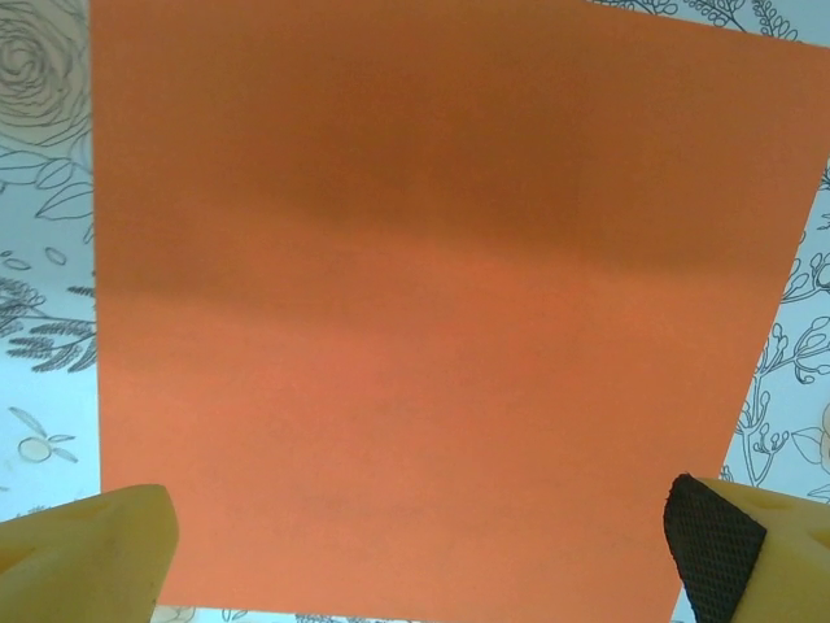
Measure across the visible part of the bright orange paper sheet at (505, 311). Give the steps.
True size: about 19.0 cm
Endpoints: (99, 311), (773, 311)
Size in pixels = 773 - 99 = 674 px
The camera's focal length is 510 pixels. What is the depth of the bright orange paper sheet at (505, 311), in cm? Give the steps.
Distance = focal length * true size / size in pixels = 510 * 19.0 / 674 = 14.4 cm
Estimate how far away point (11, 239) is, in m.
0.128
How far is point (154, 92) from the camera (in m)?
0.121
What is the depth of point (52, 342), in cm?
13.6
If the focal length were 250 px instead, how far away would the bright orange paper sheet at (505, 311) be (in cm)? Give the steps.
Distance = focal length * true size / size in pixels = 250 * 19.0 / 674 = 7.0 cm
